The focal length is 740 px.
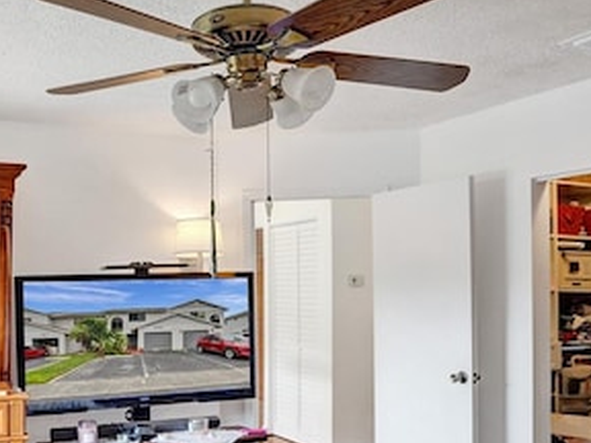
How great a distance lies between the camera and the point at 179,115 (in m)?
2.10

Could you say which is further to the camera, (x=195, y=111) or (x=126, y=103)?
(x=126, y=103)

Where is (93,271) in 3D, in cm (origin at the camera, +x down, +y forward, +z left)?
(30, 433, 121)

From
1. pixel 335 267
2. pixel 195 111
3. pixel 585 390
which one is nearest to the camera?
pixel 195 111

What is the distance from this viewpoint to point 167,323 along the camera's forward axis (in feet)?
13.6

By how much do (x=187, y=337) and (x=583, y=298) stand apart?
8.48ft

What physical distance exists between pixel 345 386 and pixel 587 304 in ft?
6.05

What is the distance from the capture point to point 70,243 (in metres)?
4.28

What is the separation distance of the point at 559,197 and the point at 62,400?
3.32 m

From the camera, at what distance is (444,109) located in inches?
176

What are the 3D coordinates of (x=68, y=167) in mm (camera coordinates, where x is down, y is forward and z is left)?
(-327, 4327, 1350)

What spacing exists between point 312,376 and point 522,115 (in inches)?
111

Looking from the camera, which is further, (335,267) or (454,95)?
(335,267)

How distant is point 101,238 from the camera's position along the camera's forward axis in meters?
4.38

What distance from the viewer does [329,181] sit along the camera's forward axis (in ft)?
16.2

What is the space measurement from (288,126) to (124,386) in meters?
2.30

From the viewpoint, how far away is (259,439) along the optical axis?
415 cm

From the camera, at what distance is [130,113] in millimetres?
4114

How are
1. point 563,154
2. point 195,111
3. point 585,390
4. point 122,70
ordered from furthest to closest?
point 585,390 > point 563,154 > point 122,70 > point 195,111

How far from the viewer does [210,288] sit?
4306 millimetres

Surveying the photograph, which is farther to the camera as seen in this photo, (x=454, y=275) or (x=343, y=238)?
(x=343, y=238)

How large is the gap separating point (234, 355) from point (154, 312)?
1.88 feet

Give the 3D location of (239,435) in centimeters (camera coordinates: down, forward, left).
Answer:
(119, 405, 31)
